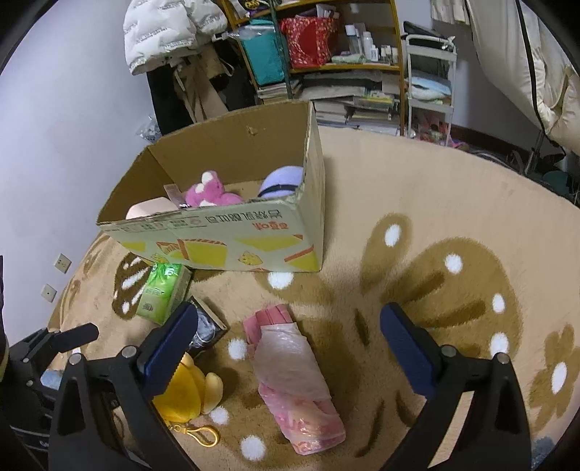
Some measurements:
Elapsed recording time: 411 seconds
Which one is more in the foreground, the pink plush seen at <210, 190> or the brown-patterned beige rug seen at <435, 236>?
the brown-patterned beige rug
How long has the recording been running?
The recording has been running for 411 seconds.
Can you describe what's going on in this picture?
Two black robot grippers reach toward a cardboard box with soft toys in it and several small items lying beside it, with cluttered shelves in the background.
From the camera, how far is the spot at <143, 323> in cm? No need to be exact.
23 centimetres
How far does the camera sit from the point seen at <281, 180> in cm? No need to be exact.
22 centimetres
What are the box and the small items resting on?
A beige and brown patterned fabric
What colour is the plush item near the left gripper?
Yellow
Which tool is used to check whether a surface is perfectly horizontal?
A spirit level
